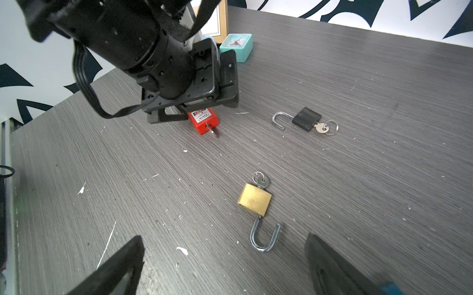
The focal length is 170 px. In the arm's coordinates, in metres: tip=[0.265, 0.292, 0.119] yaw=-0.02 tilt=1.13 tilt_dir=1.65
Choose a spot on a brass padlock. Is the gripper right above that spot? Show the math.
Brass padlock: pixel (255, 198)
Spot straight below the gripper: (245, 261)
Error right in the picture ~ 0.018 m
Error up in the picture ~ 0.060 m
Picture right, in the arm's axes = (cos(yaw), sin(yaw)) = (cos(-0.02), sin(-0.02)) = (1.000, -0.020)
Picture up, in the arm's axes = (-sin(yaw), cos(yaw)) = (0.020, 1.000)
Move = error right * picture right + error up * picture up = 0.018 * (1.000, -0.020) + 0.060 * (0.020, 1.000) = (0.019, 0.060) m
Target = tip + move = (0.265, 0.292) + (0.019, 0.060) = (0.284, 0.352) m
Distance to move = sqrt(0.019**2 + 0.060**2) = 0.063 m
Lined up (within 0.02 m)? 0.063 >= 0.02, so no
